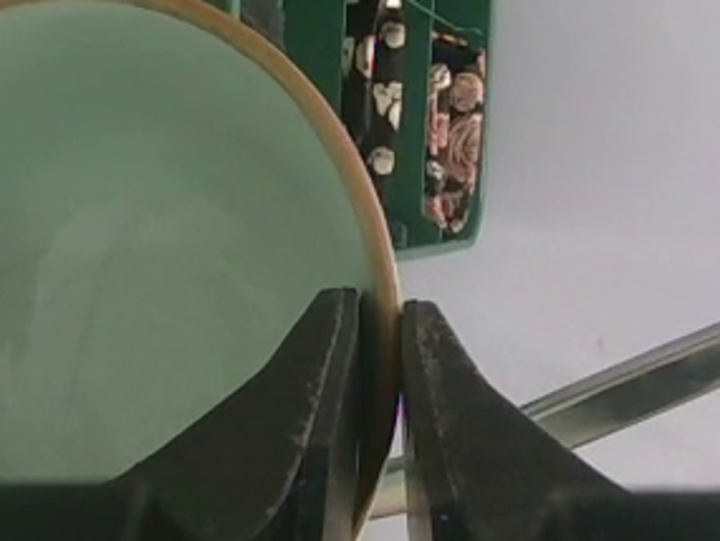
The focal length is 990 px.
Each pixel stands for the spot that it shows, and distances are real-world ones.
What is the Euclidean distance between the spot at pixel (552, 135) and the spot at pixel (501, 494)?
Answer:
510 mm
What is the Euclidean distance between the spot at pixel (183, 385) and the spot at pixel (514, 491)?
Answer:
114 mm
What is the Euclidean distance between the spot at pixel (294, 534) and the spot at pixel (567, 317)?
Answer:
511 mm
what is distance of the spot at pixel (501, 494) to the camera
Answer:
78 mm
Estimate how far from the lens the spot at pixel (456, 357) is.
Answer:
116 mm
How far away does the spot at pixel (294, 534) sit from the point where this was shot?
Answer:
78 mm
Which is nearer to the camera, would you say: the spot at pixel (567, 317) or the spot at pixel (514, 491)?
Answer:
the spot at pixel (514, 491)
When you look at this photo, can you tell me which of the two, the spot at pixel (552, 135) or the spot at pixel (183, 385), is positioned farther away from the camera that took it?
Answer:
the spot at pixel (552, 135)
